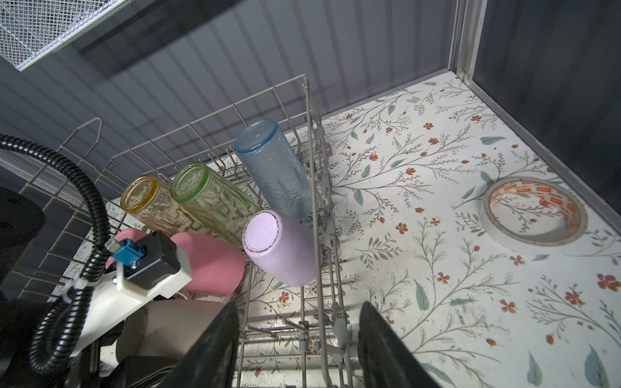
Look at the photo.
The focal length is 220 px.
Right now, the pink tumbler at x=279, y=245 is 14 centimeters from the gripper tips.
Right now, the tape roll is 35 centimeters from the gripper tips.
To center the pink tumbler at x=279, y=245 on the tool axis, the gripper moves 2 centimeters left and 7 centimeters down.
